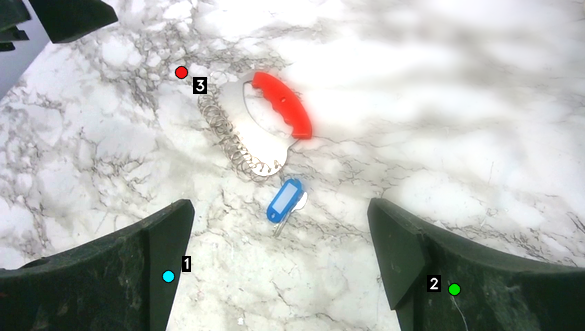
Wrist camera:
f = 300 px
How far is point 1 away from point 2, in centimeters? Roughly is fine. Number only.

10

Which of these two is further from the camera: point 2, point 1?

point 1

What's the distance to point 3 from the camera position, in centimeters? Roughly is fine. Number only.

42

